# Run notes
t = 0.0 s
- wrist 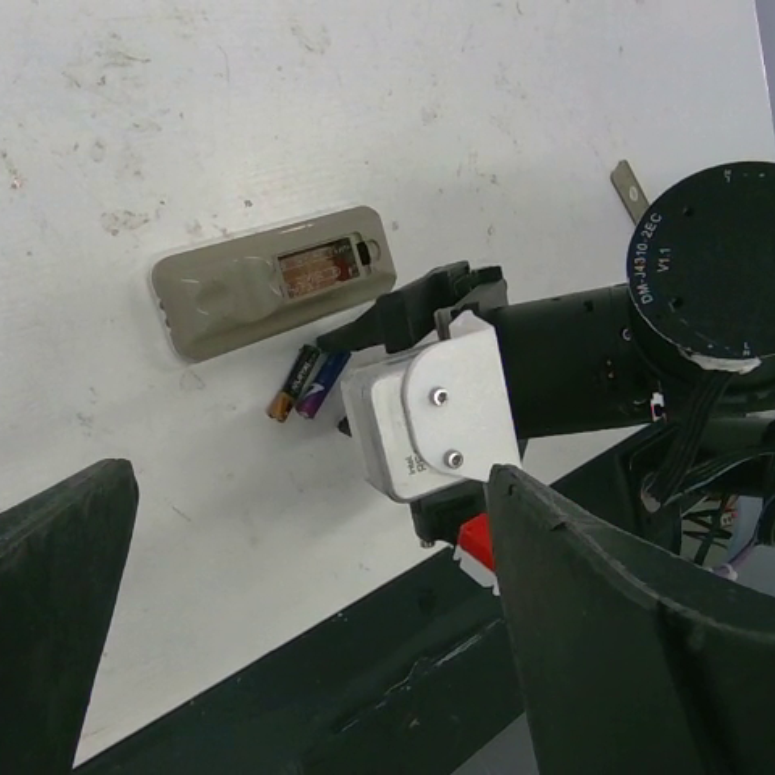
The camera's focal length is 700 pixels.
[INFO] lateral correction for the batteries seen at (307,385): left: 1.0 cm
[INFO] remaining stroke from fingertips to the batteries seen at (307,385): 15.6 cm
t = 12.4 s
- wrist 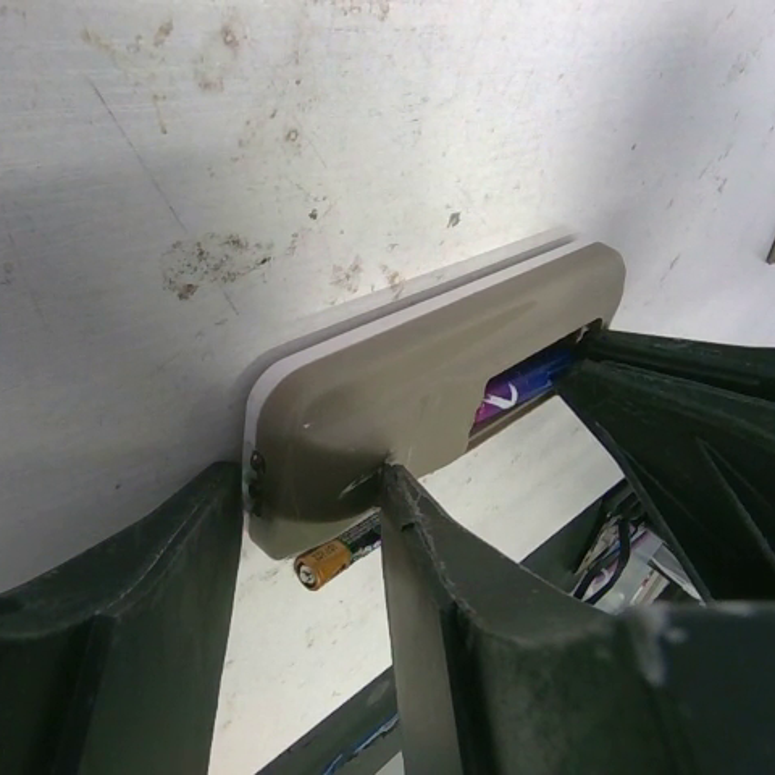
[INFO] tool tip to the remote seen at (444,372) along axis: 2.0 cm
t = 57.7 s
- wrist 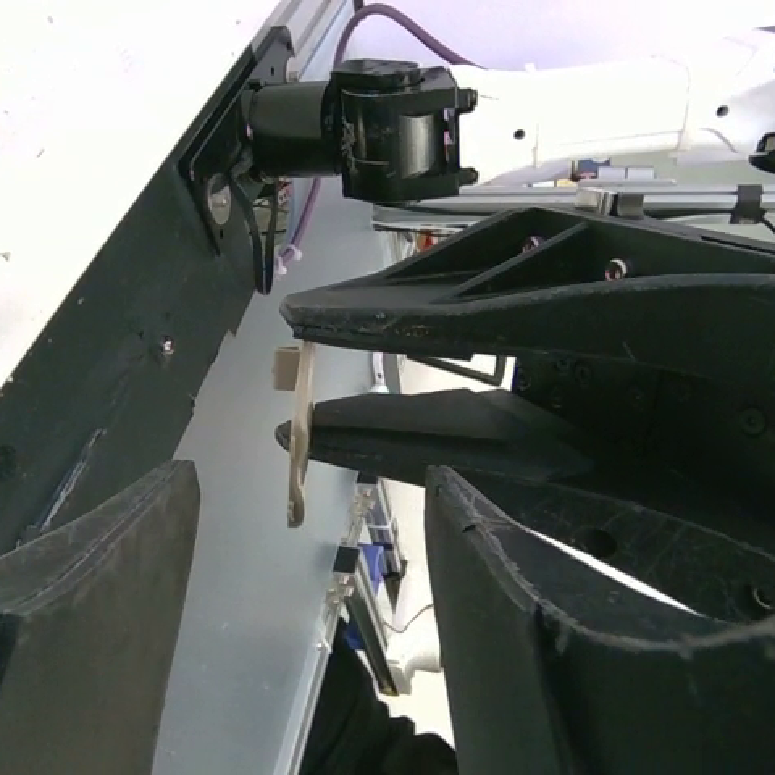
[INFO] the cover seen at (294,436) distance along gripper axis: 1.5 cm
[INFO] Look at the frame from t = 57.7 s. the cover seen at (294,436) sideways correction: left: 0.4 cm
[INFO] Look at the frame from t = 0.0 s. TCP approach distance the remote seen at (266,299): 16.6 cm
